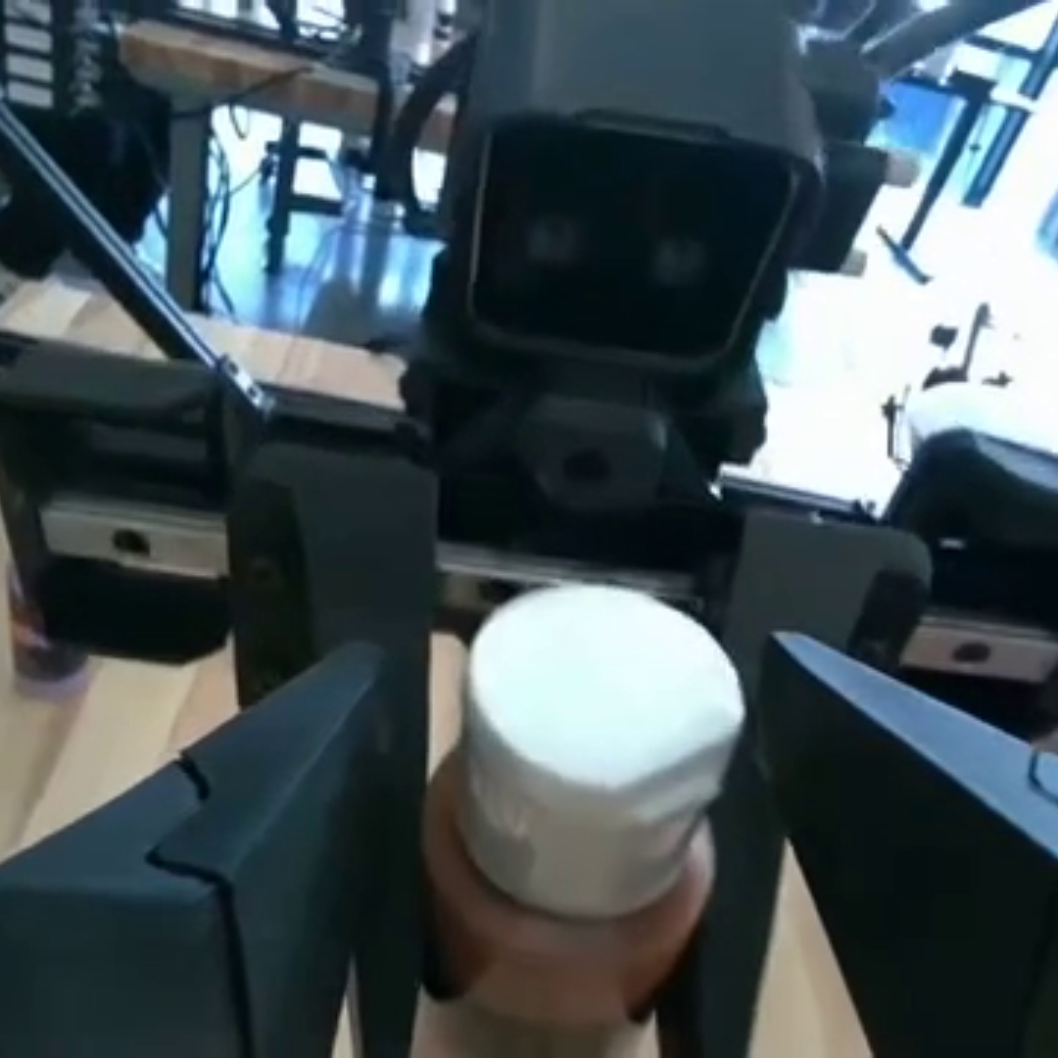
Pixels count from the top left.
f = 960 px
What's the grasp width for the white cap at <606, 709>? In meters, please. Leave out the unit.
0.025
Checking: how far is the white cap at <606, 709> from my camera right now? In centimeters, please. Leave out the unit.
9.0
